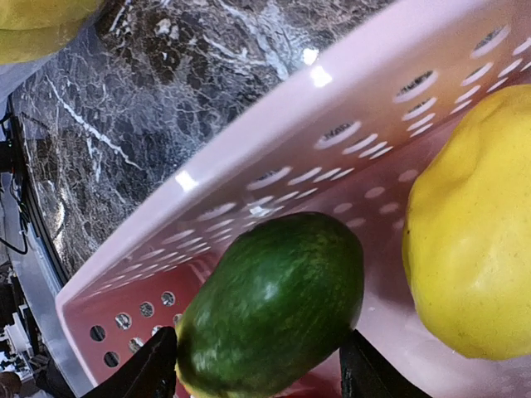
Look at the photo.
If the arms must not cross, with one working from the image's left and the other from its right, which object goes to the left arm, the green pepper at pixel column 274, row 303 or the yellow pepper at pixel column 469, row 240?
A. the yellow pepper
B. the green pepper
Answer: B
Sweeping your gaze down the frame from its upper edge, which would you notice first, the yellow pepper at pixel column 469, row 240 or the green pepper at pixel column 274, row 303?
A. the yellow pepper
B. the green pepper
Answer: A
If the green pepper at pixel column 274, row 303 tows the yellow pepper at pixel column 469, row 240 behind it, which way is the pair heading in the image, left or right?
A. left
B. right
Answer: A
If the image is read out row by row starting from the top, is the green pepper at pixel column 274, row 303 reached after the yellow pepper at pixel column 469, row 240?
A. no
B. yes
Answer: B
